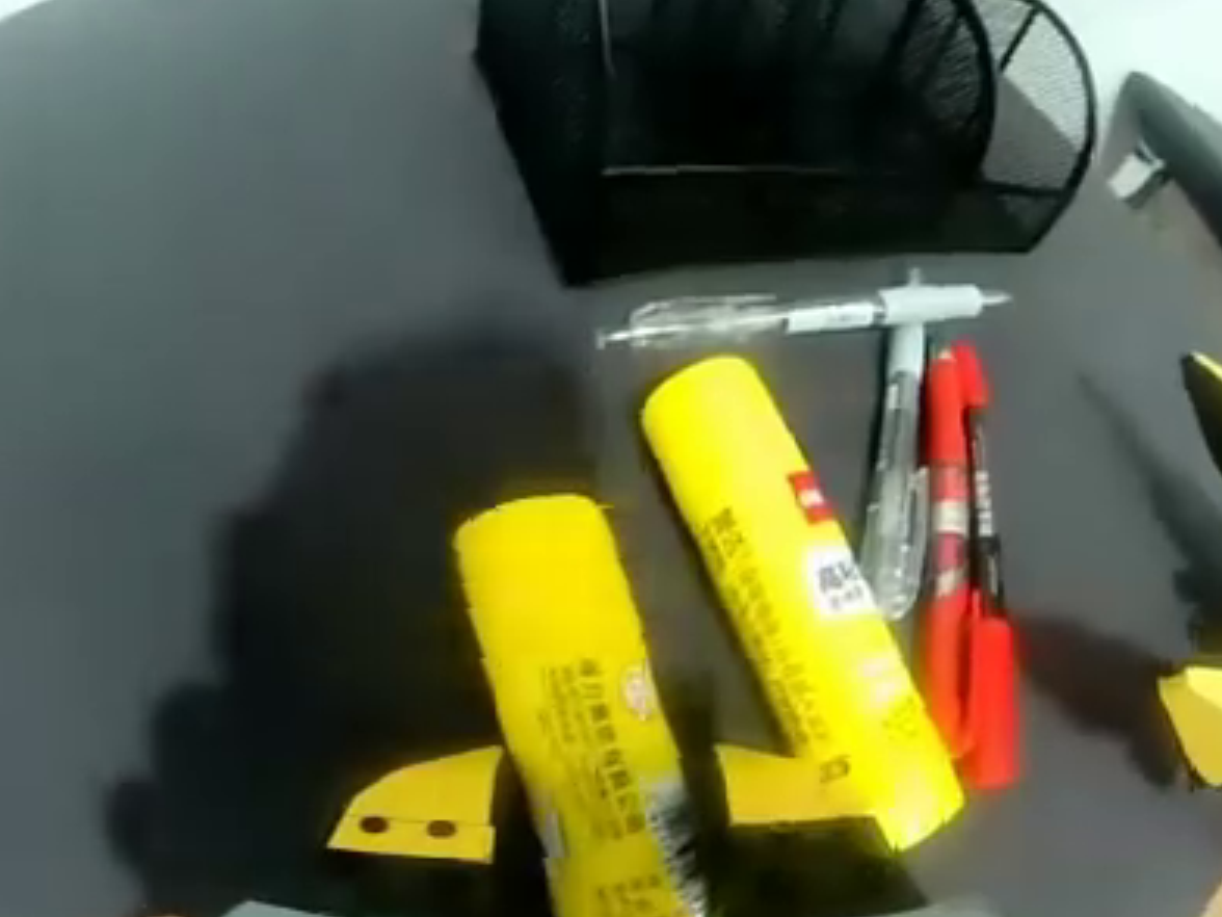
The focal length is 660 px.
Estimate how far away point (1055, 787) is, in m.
0.135
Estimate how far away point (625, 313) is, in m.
0.180
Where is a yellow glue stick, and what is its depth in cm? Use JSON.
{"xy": [815, 631], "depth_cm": 12.0}
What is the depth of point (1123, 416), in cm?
21.0
